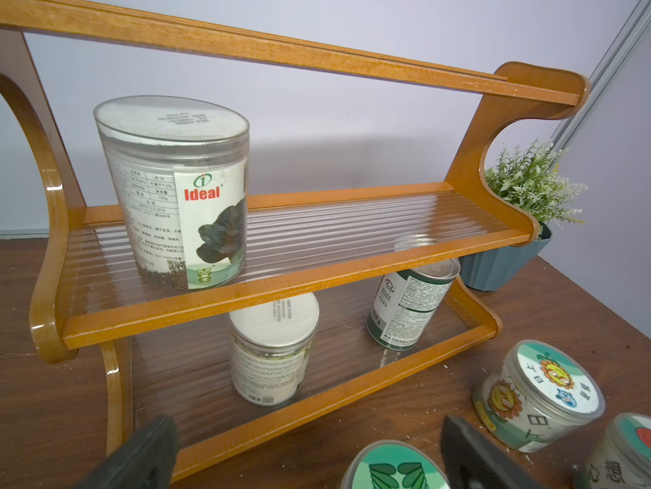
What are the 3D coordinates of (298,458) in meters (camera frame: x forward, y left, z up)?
(0.256, 0.028, -0.198)

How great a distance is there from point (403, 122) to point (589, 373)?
1.609 feet

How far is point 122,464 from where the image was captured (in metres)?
0.060

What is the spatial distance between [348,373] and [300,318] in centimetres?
13.2

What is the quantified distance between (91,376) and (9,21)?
0.993 feet

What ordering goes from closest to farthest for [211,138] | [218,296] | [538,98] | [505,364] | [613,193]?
1. [211,138]
2. [218,296]
3. [538,98]
4. [505,364]
5. [613,193]

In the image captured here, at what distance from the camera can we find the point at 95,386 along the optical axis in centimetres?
26.4

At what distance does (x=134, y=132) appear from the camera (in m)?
0.136

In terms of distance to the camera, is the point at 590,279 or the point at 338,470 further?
the point at 590,279

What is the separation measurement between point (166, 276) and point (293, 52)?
15.2cm

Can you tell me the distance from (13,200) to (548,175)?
82.1 centimetres

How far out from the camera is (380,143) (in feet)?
1.862

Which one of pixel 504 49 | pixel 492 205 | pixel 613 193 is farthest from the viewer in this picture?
pixel 613 193

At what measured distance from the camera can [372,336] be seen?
1.232ft

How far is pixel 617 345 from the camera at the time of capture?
1.656 feet

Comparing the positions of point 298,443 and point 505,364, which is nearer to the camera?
point 298,443

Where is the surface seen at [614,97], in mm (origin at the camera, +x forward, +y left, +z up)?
(650, -602, 287)

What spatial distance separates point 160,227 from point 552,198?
0.533 meters

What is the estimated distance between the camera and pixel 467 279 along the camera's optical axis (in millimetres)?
535

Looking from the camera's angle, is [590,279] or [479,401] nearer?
[479,401]

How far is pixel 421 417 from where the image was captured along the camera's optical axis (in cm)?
31.7

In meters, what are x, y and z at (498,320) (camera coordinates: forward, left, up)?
(0.424, -0.256, -0.108)

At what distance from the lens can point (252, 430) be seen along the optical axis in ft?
0.806
